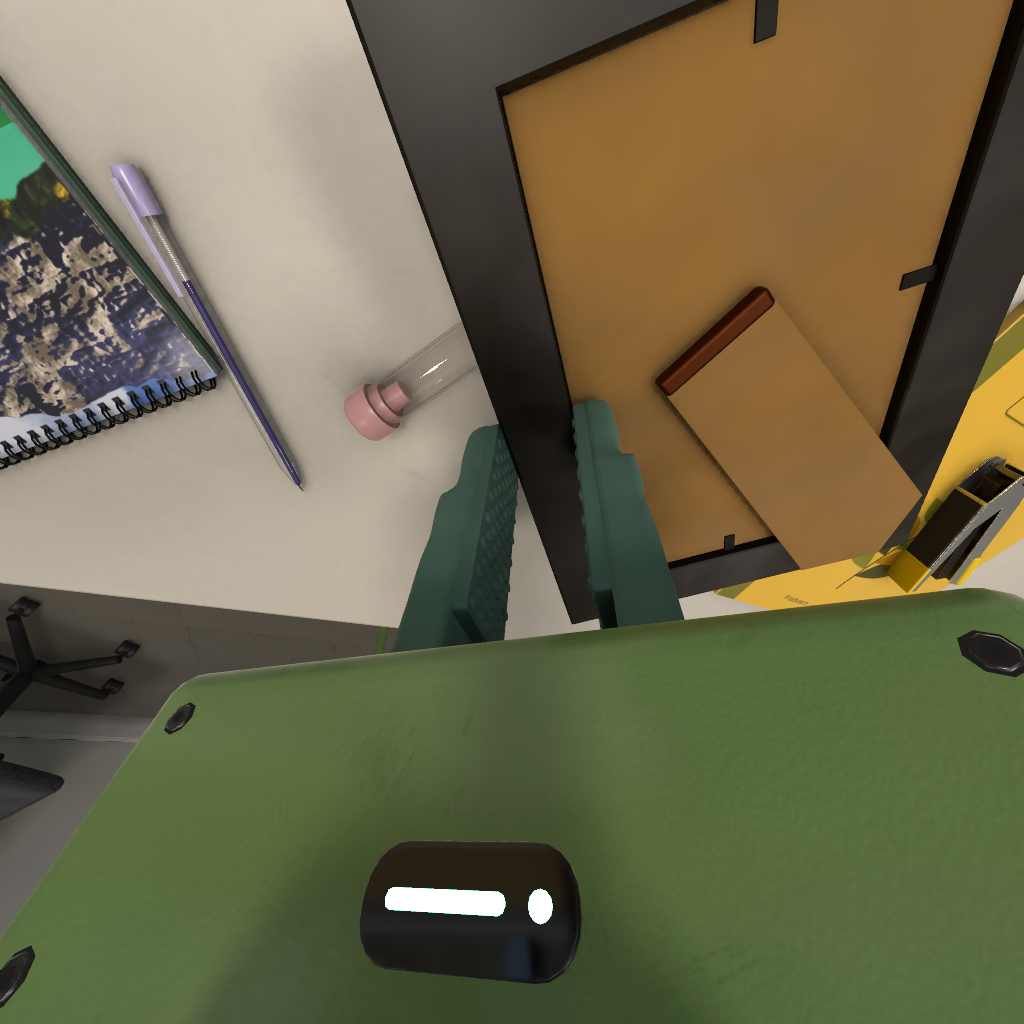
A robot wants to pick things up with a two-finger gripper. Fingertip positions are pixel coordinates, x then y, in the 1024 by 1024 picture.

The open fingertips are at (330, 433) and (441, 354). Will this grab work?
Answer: Yes

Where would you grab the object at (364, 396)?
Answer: [[330, 370], [434, 422]]

